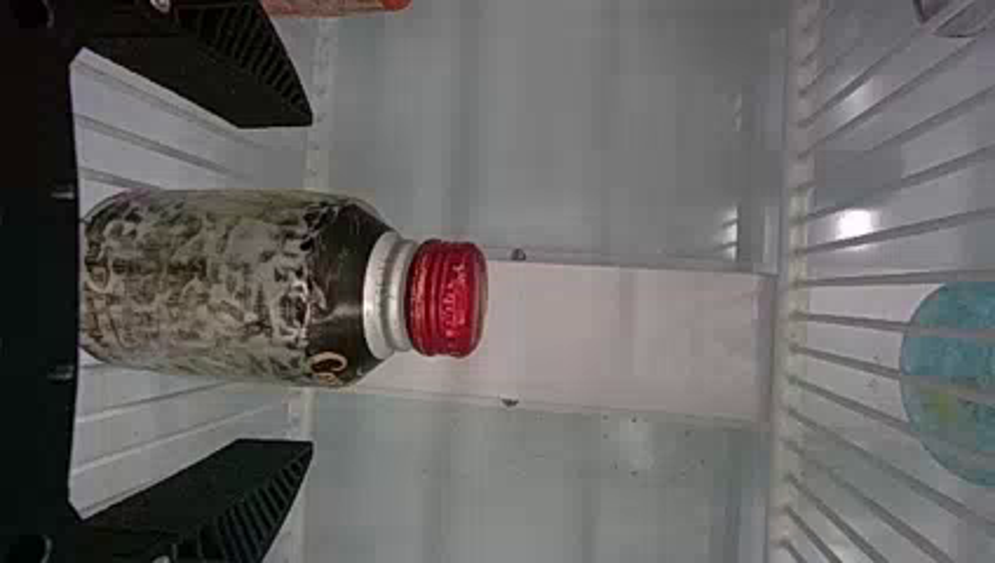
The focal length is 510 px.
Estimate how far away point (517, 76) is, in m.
0.32
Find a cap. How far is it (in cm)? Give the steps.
Pixel: (447, 275)
Endpoints: (447, 242), (447, 355)
Span in the image = 355 - 242 = 113 px
True span: about 3.5 cm
Depth = focal length * true span / span in the image = 510 * 3.5 / 113 = 15.8 cm
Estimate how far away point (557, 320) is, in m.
0.31
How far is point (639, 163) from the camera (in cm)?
30.7
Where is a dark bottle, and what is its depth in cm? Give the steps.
Pixel: (264, 287)
Endpoints: (276, 380), (290, 192)
Span in the image = sqrt((290 - 276)^2 + (380 - 192)^2) = 189 px
True span: about 5.8 cm
Depth = focal length * true span / span in the image = 510 * 5.8 / 189 = 15.7 cm
